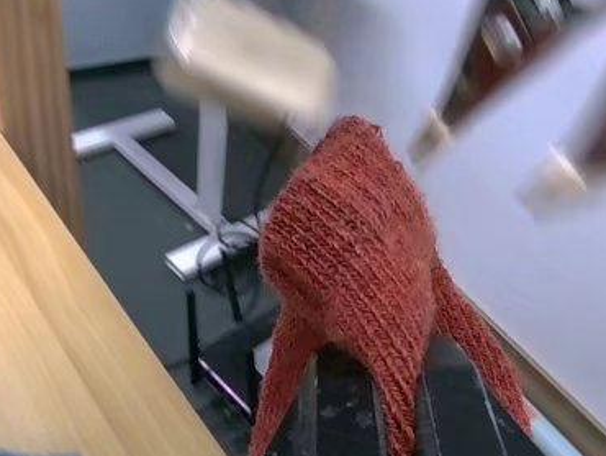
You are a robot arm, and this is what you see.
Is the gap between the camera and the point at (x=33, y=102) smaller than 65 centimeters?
Yes
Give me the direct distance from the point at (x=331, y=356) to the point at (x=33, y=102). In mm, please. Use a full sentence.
In the real scene, the point at (x=331, y=356) and the point at (x=33, y=102) are separated by 440 millimeters, point to point.
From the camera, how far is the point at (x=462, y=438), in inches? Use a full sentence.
Relative to the camera, the point at (x=462, y=438) sits at a depth of 2.5 inches.
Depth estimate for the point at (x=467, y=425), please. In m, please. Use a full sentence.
The depth of the point at (x=467, y=425) is 0.065 meters.
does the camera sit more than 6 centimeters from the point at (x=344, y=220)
Yes
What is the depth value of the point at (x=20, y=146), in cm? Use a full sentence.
The point at (x=20, y=146) has a depth from the camera of 46.6 centimeters.
